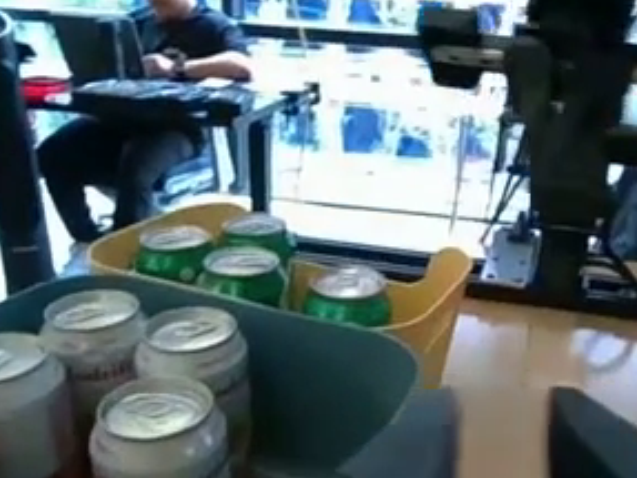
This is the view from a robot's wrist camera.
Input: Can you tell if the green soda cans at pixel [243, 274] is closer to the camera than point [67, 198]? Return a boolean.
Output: true
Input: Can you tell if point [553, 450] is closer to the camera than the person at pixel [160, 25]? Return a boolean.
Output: true
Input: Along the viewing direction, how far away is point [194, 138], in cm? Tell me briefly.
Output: Point [194, 138] sits 227.3 centimetres from the camera.
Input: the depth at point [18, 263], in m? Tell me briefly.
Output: In this image, the depth of point [18, 263] is roughly 2.210 metres.
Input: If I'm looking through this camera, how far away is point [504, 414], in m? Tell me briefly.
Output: Point [504, 414] is at a depth of 0.560 metres.
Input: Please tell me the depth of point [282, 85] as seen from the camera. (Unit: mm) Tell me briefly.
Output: Seen from the camera, point [282, 85] lies at a depth of 2594 millimetres.
